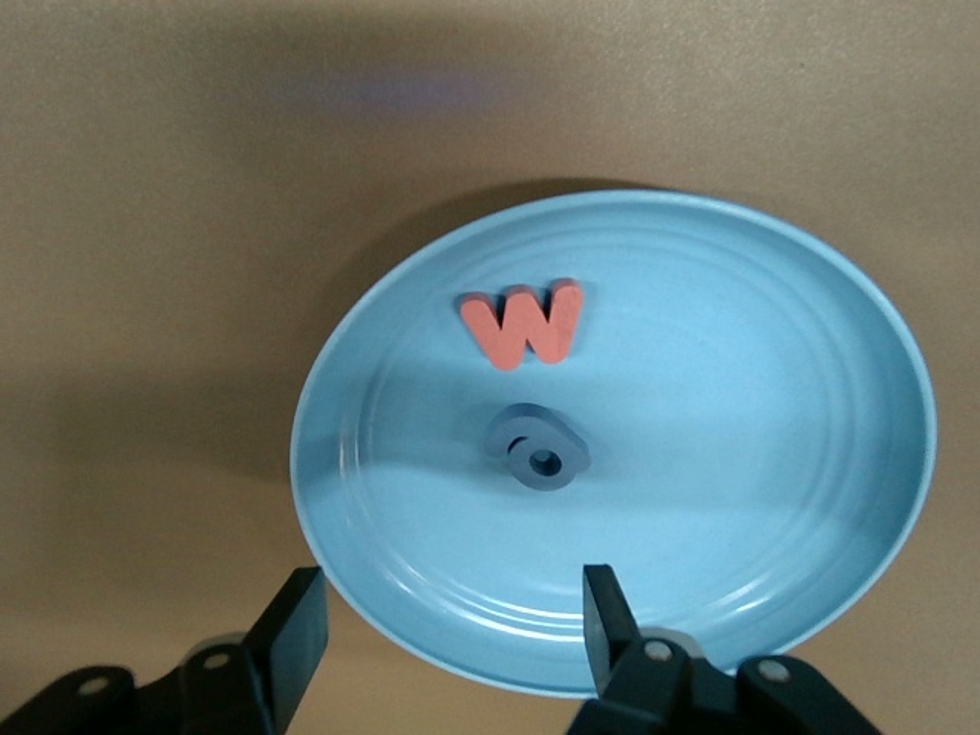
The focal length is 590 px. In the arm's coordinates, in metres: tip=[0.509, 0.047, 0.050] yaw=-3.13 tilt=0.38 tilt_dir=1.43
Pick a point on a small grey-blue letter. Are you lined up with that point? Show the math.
Small grey-blue letter: pixel (539, 450)
Spot straight below the gripper: (469, 471)
Gap right in the picture ≈ 0.024 m
Gap up in the picture ≈ 0.012 m
Picture right, in the arm's axes = (cos(yaw), sin(yaw)) = (cos(-3.13), sin(-3.13)) = (-1.000, -0.012)
Picture up, in the arm's axes = (-sin(yaw), cos(yaw)) = (0.012, -1.000)
Move = gap right * picture right + gap up * picture up = 0.024 * (-1.000, -0.012) + 0.012 * (0.012, -1.000) = (-0.024, -0.012) m
Goal = tip + move = (0.509, 0.047) + (-0.024, -0.012) = (0.485, 0.035) m
Distance to move = sqrt((-0.024)^2 + (-0.012)^2) = 0.027 m
Lined up (within 0.02 m)? 0.027 >= 0.02, so no
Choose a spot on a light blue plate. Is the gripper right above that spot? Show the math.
Light blue plate: pixel (735, 507)
Spot straight below the gripper: (469, 471)
Gap right in the picture ≈ 0.095 m
Gap up in the picture ≈ -0.014 m
Picture right, in the arm's axes = (cos(yaw), sin(yaw)) = (cos(-3.13), sin(-3.13)) = (-1.000, -0.012)
Picture up, in the arm's axes = (-sin(yaw), cos(yaw)) = (0.012, -1.000)
Move = gap right * picture right + gap up * picture up = 0.095 * (-1.000, -0.012) + (-0.014) * (0.012, -1.000) = (-0.095, 0.013) m
Goal = tip + move = (0.509, 0.047) + (-0.095, 0.013) = (0.414, 0.060) m
Distance to move = sqrt((-0.095)^2 + 0.013^2) = 0.096 m
Lined up (within 0.02 m)? 0.096 >= 0.02, so no
